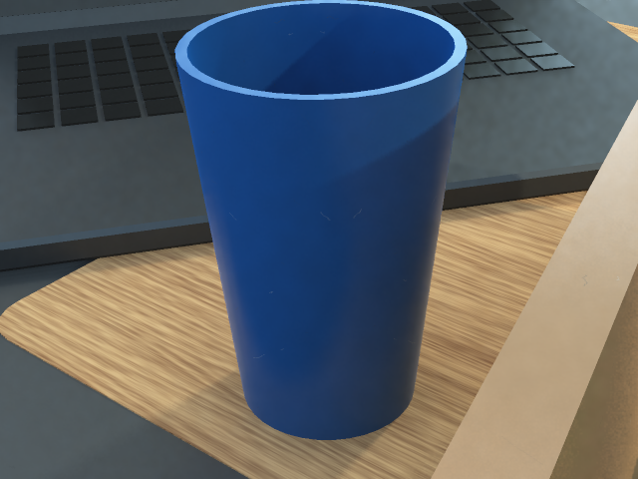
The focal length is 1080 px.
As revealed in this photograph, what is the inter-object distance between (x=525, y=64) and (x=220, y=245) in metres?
0.284

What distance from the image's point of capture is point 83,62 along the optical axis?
543 mm

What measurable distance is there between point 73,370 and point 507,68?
0.277 m

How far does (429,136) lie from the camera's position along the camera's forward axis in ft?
0.863

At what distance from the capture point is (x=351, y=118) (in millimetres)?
248

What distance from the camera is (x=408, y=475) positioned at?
294mm

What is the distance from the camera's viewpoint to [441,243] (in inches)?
15.86

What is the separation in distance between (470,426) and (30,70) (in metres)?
0.452

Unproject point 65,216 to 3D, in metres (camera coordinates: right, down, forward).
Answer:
(-0.095, -0.009, 0.404)

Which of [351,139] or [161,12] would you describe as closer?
[351,139]

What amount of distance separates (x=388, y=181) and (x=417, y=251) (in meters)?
0.029

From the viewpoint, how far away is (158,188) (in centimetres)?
42.2

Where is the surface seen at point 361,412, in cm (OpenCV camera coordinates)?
(1.2, 4.9, 30.4)

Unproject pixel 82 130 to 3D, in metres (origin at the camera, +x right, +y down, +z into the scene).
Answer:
(-0.103, -0.048, 0.472)

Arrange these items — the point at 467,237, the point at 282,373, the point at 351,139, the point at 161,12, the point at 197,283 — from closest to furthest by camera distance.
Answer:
the point at 351,139
the point at 282,373
the point at 197,283
the point at 467,237
the point at 161,12

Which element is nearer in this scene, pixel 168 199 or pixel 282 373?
pixel 282 373

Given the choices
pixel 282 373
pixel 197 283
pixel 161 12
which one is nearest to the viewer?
pixel 282 373

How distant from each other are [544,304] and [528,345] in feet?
0.034

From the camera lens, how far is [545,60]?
0.530m

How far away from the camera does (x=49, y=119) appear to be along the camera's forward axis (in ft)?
1.579

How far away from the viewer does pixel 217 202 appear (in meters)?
0.277
